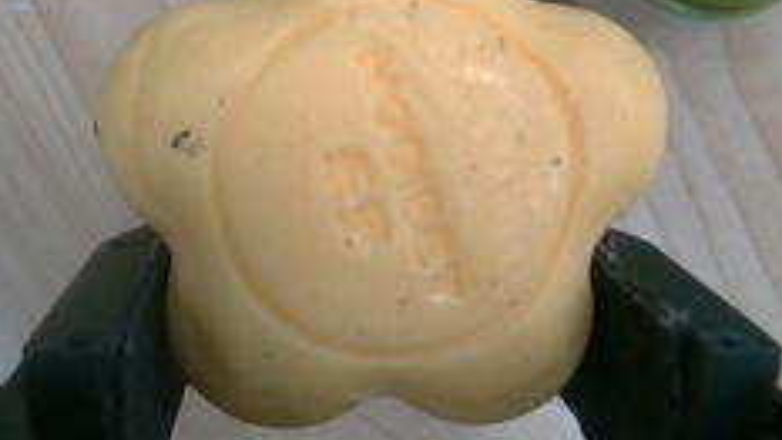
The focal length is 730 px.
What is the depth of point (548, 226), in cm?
6.6
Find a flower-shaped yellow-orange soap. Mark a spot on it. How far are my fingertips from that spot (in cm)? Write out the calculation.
Where the fingertips would meet: pixel (385, 297), depth: about 11.2 cm
Flower-shaped yellow-orange soap: pixel (384, 125), depth: about 6.3 cm
Ahead = object depth - fingertip depth = 6.3 - 11.2 = -4.9 cm
Right of the fingertips: about -0.4 cm
Down from the fingertips: about -1.8 cm
Distance = sqrt(ahead^2 + right^2 + down^2) = sqrt((-4.9)^2 + (-0.4)^2 + (-1.8)^2) = 5.2 cm
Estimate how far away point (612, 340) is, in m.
0.079
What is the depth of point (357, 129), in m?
0.063
